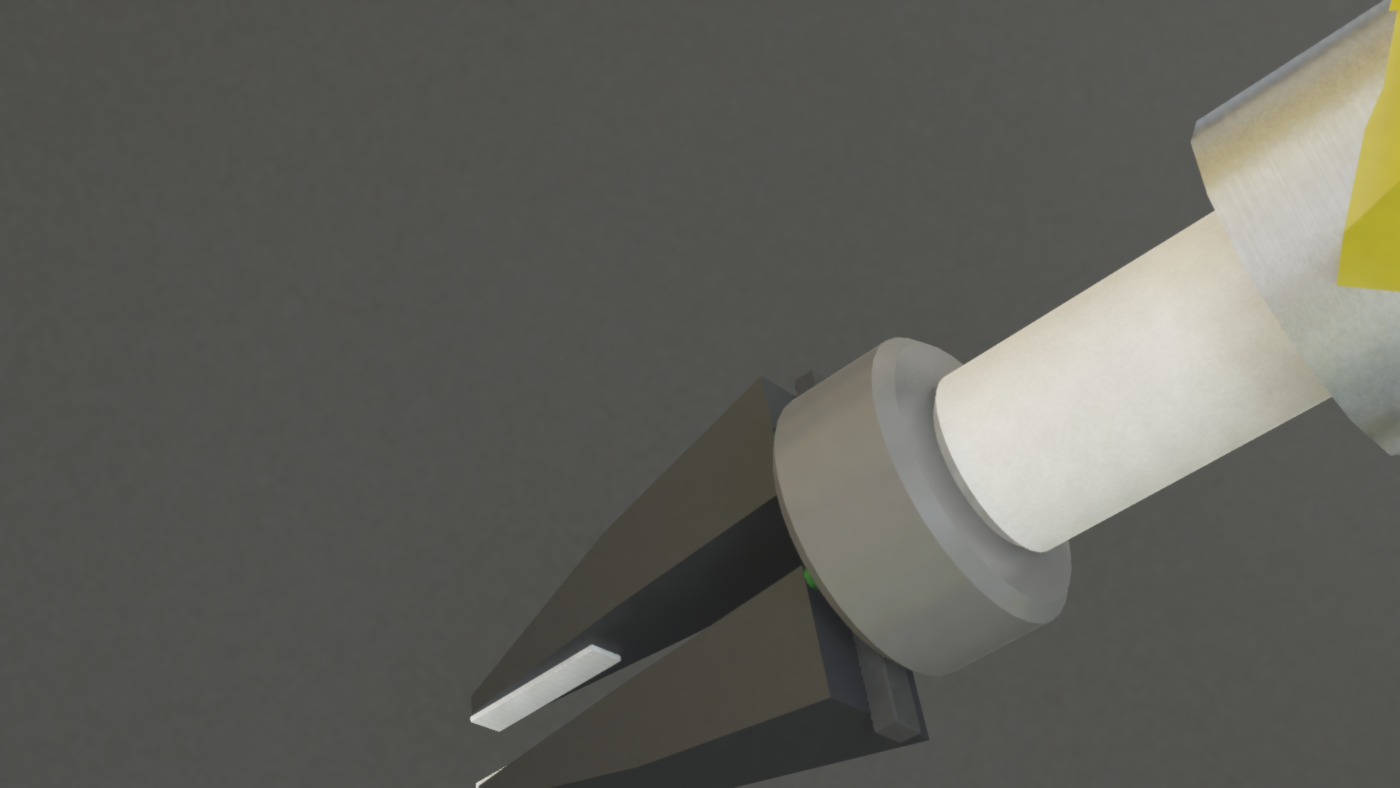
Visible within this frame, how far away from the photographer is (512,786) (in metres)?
0.417

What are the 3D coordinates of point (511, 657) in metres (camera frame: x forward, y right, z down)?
(0.434, -0.045, 0.063)

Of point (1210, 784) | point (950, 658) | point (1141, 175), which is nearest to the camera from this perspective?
point (950, 658)

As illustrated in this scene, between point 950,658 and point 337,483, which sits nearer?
point 950,658

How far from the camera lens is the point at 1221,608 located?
596mm

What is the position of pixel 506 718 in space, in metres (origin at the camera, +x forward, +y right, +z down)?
(0.440, -0.047, 0.079)

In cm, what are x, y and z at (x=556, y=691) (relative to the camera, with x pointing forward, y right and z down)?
(43.3, -3.4, 7.1)

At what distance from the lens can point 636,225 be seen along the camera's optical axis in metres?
0.672

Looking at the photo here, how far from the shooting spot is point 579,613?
0.419 m

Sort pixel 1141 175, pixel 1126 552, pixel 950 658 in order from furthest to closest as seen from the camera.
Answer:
pixel 1141 175
pixel 1126 552
pixel 950 658

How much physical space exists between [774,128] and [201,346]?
8.98 inches

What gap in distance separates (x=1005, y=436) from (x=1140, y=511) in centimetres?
28.5

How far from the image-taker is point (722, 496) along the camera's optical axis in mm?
395

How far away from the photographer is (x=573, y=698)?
583 millimetres

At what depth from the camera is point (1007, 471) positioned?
34.6cm

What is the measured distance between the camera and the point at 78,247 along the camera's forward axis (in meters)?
0.670

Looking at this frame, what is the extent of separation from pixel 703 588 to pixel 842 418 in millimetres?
71

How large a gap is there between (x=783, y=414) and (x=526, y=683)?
104 millimetres

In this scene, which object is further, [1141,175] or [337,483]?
[1141,175]

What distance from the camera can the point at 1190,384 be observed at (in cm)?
32.8

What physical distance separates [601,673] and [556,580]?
17.2 cm

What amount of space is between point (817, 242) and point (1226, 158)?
357 millimetres
